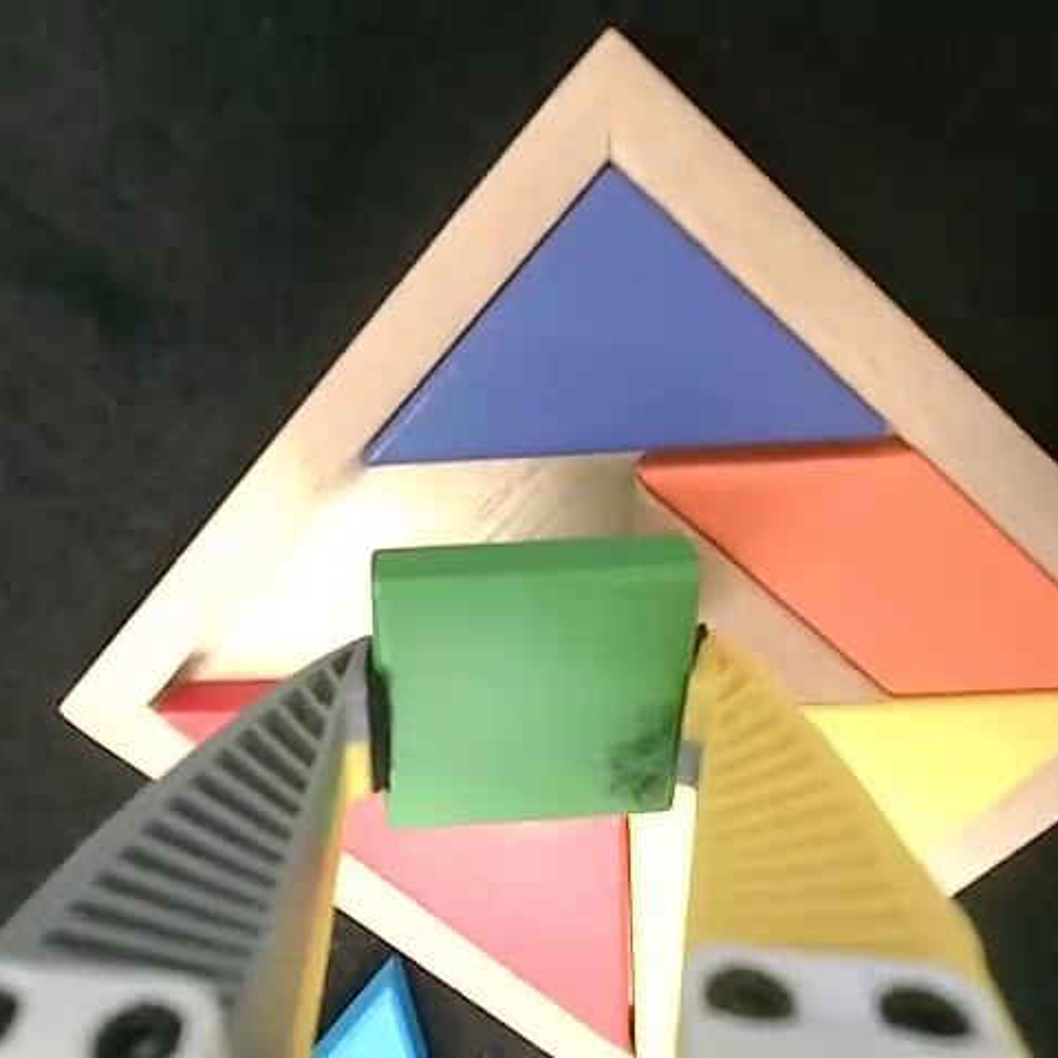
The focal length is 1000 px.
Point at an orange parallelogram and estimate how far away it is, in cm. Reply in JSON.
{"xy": [884, 563], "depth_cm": 13.2}
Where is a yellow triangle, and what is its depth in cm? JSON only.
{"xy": [951, 748], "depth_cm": 14.3}
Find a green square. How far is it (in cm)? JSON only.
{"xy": [534, 748], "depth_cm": 12.1}
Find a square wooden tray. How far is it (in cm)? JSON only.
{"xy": [417, 331], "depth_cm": 12.4}
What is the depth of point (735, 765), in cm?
10.3
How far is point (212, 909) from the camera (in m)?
0.08
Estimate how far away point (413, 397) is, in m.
0.13
